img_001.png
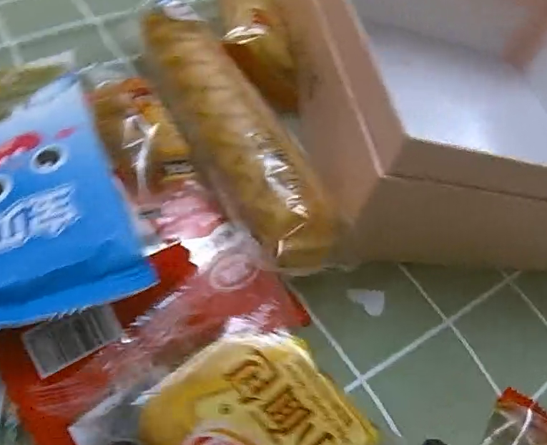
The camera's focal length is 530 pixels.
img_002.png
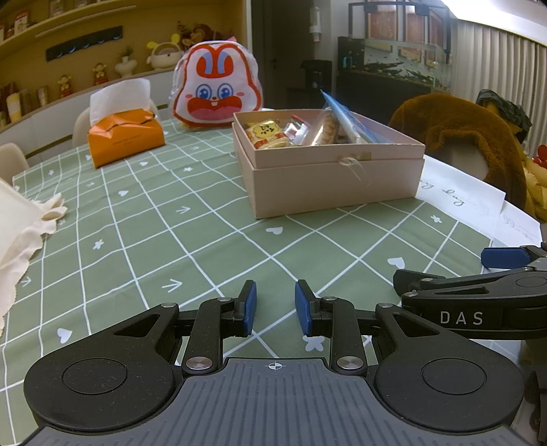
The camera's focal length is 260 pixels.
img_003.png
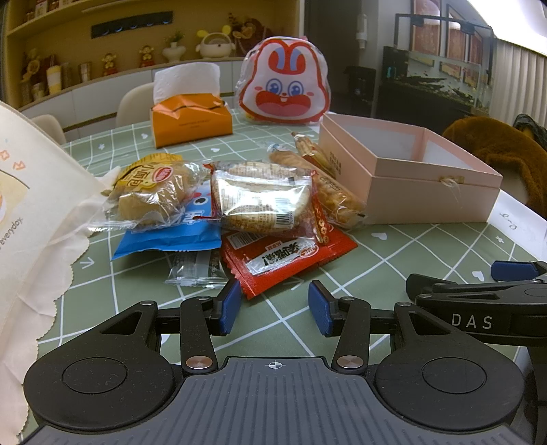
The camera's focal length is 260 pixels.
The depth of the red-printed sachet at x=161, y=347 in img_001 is 16 cm.
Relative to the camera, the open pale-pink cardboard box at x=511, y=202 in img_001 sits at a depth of 20 cm.
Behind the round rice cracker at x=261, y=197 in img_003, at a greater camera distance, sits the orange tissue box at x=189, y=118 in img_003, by 23 cm.
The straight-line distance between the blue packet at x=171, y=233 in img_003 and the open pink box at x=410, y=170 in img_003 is 21 cm.
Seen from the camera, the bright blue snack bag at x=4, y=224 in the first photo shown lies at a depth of 16 cm.
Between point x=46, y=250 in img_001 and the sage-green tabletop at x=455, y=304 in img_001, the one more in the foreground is point x=46, y=250 in img_001.
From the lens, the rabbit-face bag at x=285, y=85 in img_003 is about 50 cm away.
